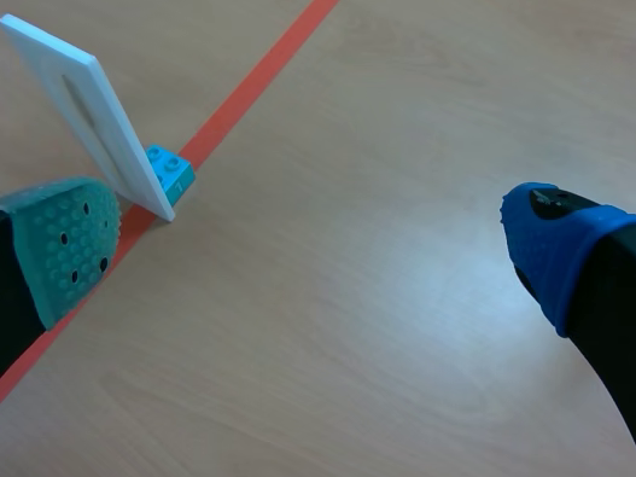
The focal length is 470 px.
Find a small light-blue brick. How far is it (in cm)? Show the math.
Position in the image: (174, 172)
Endpoints: (162, 148), (184, 192)
Apparent span = √((184 − 162)² + (192 − 148)²) = 49 px
Physical span ≈ 3.3 cm
Depth = focal length × physical span / apparent span = 470 × 3.3 / 49 = 31.7 cm
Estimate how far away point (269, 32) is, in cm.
40.7
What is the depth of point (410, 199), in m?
0.338
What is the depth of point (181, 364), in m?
0.276
